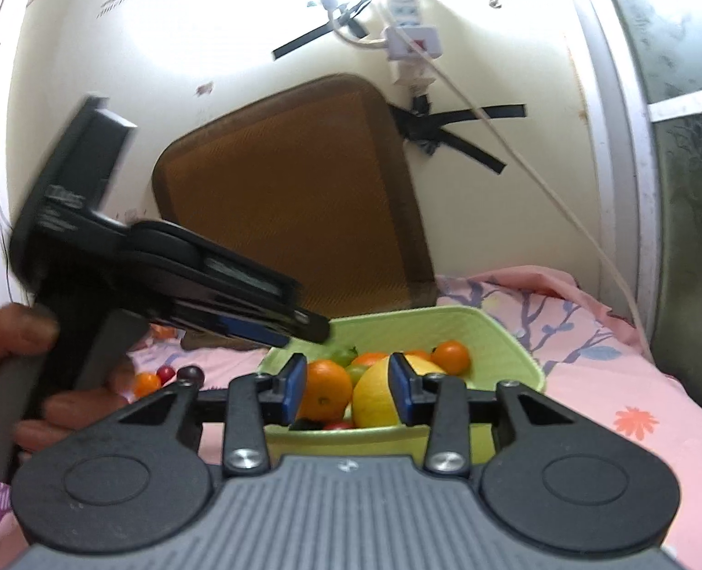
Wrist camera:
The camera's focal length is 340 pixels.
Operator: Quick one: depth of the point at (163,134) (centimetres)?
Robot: 45.3 cm
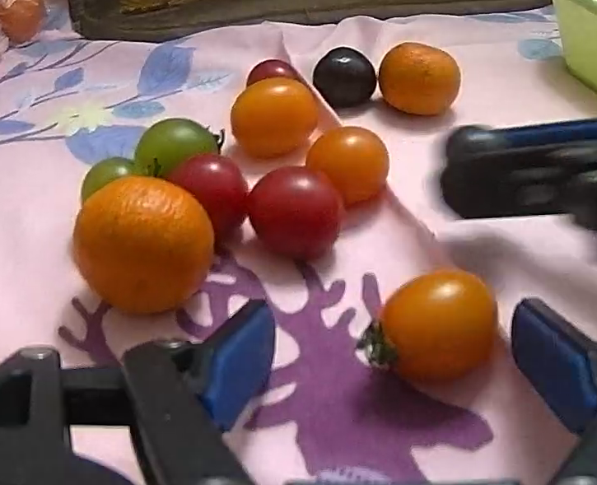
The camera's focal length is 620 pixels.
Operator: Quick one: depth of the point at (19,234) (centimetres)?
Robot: 20.7 cm
